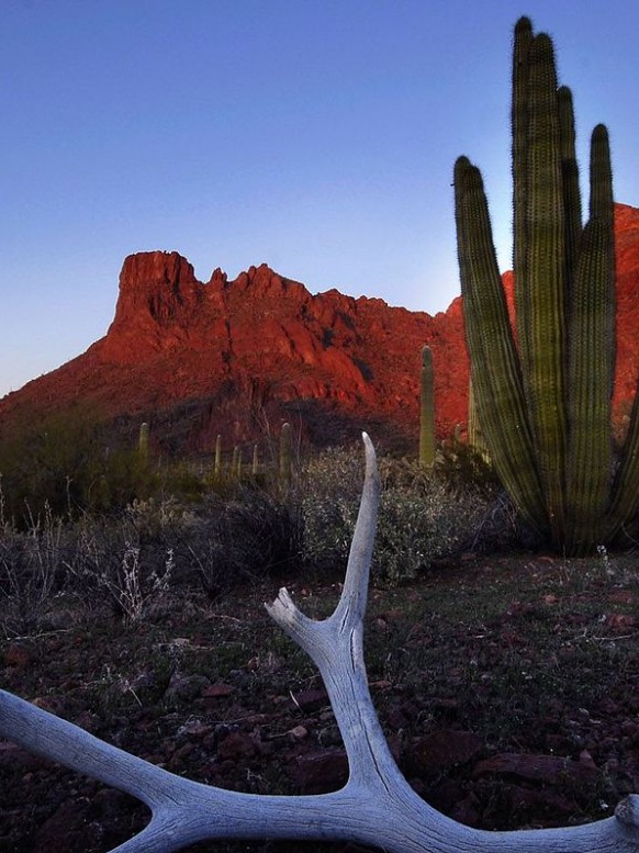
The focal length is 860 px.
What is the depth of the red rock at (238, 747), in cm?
267.6
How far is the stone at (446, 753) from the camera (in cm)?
245.3
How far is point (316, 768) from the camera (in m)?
2.387
